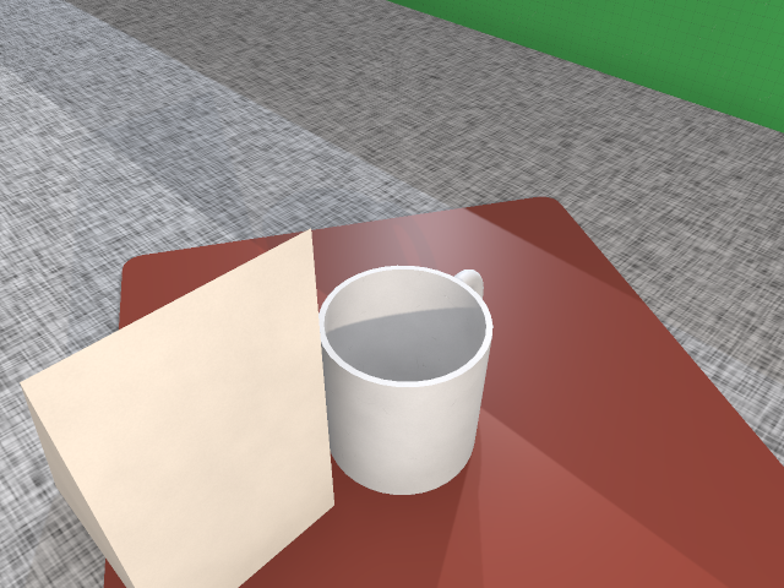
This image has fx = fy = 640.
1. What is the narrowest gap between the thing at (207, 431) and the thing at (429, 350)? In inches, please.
0.6
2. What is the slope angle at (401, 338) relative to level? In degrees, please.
90
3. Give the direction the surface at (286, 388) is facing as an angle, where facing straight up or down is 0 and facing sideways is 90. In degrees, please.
90
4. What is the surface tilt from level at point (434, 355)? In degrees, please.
90
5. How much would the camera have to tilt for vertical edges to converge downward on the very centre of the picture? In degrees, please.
49
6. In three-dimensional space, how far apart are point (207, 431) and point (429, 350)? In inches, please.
6.5
